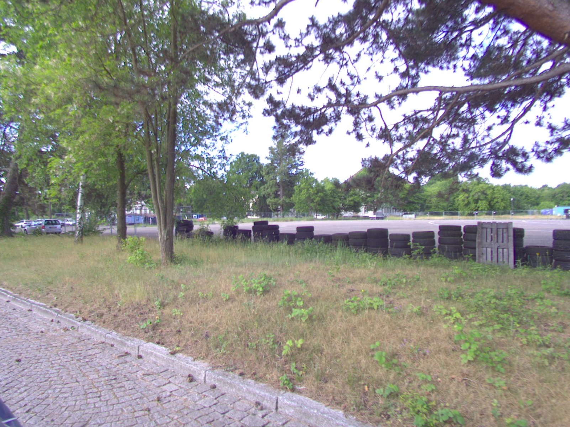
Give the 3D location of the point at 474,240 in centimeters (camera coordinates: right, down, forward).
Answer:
(496, 69, 967)

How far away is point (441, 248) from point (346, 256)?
2.44 metres

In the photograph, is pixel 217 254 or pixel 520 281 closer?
pixel 520 281

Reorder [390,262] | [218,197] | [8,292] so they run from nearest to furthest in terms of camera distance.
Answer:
[8,292] → [390,262] → [218,197]

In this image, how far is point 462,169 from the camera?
981cm

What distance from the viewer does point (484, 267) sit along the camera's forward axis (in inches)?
297

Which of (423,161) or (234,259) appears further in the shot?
(234,259)

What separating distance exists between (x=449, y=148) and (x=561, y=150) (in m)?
2.58

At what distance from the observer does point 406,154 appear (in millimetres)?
8828

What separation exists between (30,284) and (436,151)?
30.2 feet

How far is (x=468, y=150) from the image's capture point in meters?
8.15

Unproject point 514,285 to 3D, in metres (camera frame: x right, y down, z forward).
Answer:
(3.72, 1.13, 6.04)

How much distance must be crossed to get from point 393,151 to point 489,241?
3608mm

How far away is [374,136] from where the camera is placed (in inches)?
358

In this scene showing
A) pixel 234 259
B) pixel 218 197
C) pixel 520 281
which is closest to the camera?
pixel 520 281

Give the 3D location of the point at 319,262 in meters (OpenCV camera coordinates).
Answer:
(0.89, 1.25, 9.49)

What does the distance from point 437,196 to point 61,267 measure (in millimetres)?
9512

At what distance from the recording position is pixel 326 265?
8.68 meters

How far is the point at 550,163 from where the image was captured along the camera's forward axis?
8860 mm

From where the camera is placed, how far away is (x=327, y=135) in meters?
9.65

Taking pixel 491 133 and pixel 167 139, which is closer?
pixel 491 133

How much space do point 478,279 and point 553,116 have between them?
17.9 feet

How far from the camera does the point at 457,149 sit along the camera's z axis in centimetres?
876
